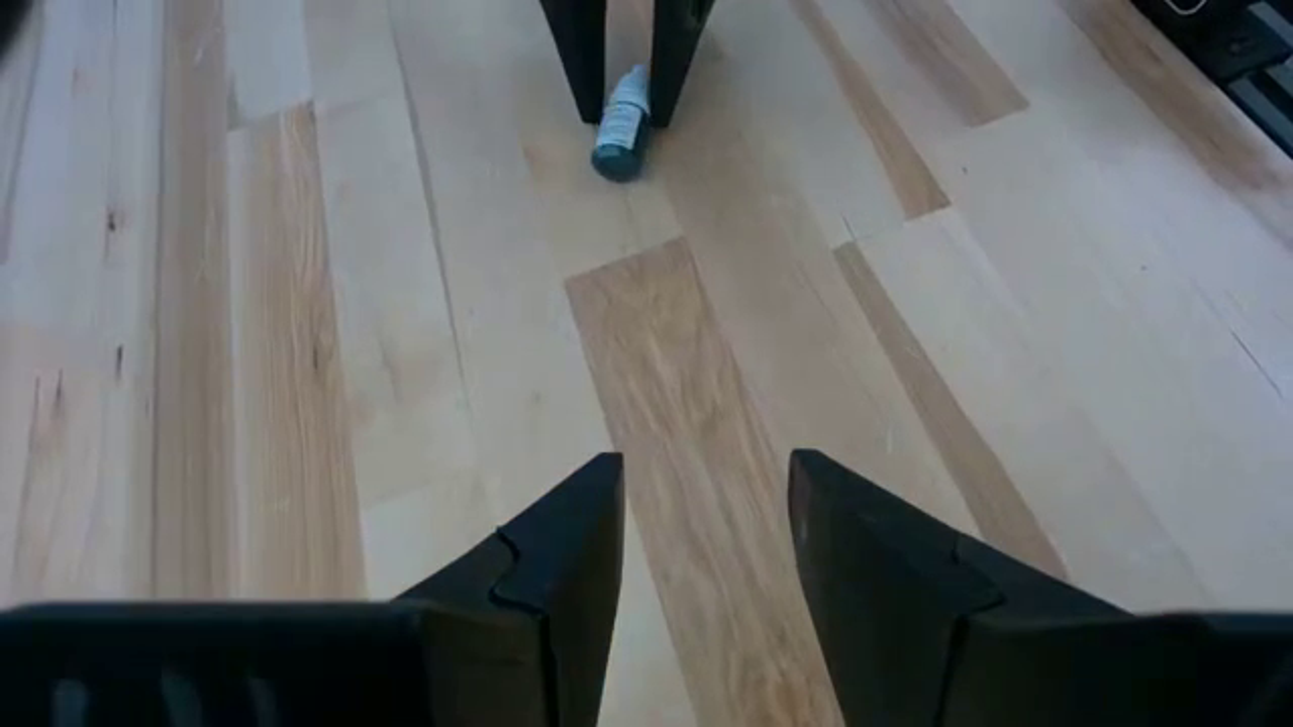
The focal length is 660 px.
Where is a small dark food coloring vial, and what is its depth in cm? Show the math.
Location: (627, 118)
Endpoints: (612, 180), (641, 64)
Size in pixels = √((641 - 612)² + (180 - 64)²) = 120 px
Real size ≈ 4.7 cm
Distance from the camera = focal length · real size / size in pixels = 660 · 4.7 / 120 = 25.9 cm
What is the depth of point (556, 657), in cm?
6.3
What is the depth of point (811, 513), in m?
0.093
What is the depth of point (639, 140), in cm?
24.4
